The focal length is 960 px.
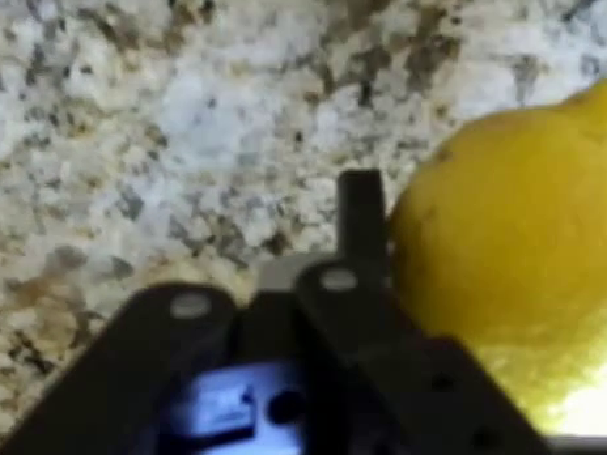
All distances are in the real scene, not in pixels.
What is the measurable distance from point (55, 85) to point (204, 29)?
0.117ft

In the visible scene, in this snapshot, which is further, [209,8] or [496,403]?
[209,8]

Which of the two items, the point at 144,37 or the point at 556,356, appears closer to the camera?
the point at 556,356

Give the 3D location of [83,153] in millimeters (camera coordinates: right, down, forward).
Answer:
(-48, -17, 214)

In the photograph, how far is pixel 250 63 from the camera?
201mm

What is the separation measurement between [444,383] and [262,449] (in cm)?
3.4

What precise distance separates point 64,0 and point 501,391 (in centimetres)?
14.2

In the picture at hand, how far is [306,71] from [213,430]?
0.101 metres

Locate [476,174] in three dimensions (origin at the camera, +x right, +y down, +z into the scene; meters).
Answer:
(0.027, -0.008, 0.149)

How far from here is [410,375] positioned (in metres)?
0.098

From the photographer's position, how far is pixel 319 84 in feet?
0.659

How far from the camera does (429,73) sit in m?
0.197

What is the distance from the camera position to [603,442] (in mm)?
98

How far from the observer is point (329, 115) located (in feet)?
0.668

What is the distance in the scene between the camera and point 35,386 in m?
0.239

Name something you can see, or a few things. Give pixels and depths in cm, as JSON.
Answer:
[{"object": "lemon", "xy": [556, 271], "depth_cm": 13.9}]

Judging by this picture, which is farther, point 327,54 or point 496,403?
point 327,54

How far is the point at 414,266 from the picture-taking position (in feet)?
0.495
